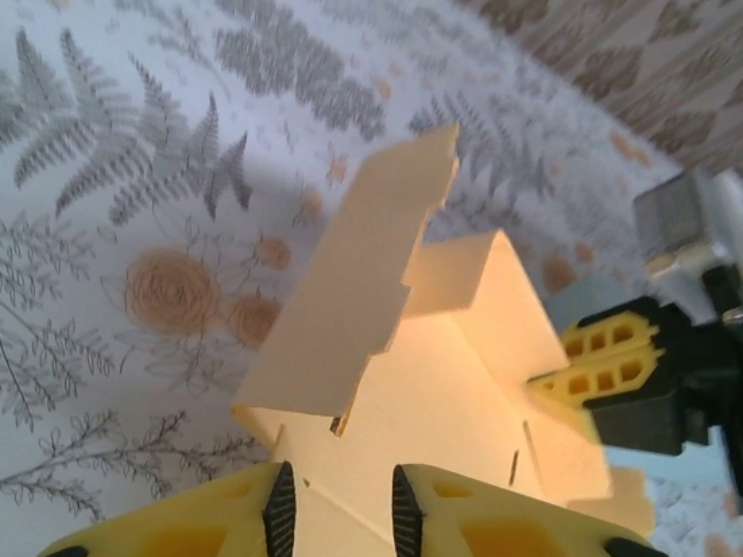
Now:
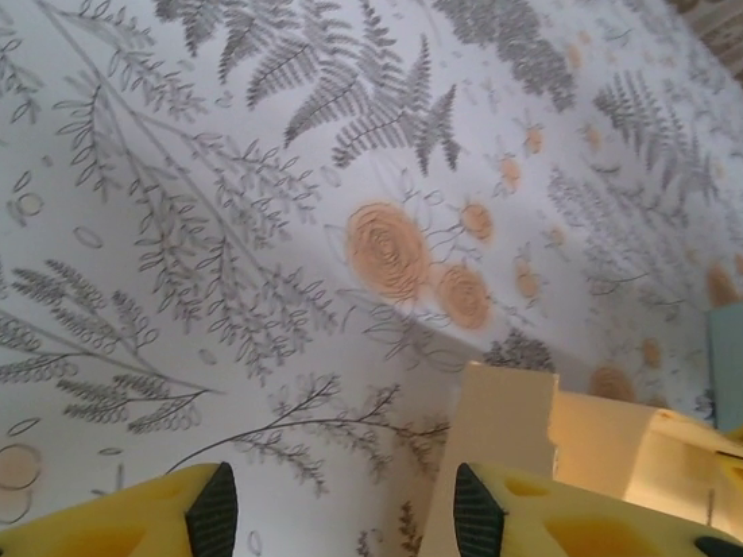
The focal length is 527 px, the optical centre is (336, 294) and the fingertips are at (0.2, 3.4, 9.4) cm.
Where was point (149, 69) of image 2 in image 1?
out of view
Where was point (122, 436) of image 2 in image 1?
out of view
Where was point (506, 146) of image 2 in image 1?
[306, 180]
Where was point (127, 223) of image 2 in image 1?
out of view
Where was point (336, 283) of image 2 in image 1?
[113, 329]
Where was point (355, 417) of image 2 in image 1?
[136, 447]
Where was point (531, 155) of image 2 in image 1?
[336, 184]
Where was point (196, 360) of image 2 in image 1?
out of view
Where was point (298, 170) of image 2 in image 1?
[71, 234]
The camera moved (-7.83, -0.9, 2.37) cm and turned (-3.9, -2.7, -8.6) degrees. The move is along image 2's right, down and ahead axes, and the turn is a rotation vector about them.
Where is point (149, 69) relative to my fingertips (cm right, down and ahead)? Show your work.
Same point in image 1: out of view, so can't triangulate
Depth by eye ≈ 17.0 cm
Right of the camera = (x − centre x) × depth ÷ focal length = (149 − 336) × 17.0 ÷ 527 = -6.0 cm
Down from the camera = (y − centre y) × depth ÷ focal length = (69 − 294) × 17.0 ÷ 527 = -7.3 cm
From the fingertips = (right, down, depth) − fingertips = (-6.0, -7.3, 17.0) − (0.2, 3.4, 9.4) = (-6.2, -10.7, 7.6) cm
Would closing now pinch that exact spot? no
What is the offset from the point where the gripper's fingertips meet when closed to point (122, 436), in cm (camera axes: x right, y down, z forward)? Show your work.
Same point in image 1: out of view, so can't triangulate
Depth by eye ≈ 13.8 cm
Right of the camera = (x − centre x) × depth ÷ focal length = (122 − 336) × 13.8 ÷ 527 = -5.6 cm
Down from the camera = (y − centre y) × depth ÷ focal length = (436 − 294) × 13.8 ÷ 527 = 3.7 cm
From the fingertips = (right, down, depth) − fingertips = (-5.6, 3.7, 13.8) − (0.2, 3.4, 9.4) = (-5.8, 0.3, 4.4) cm
Would closing now pinch that exact spot? no
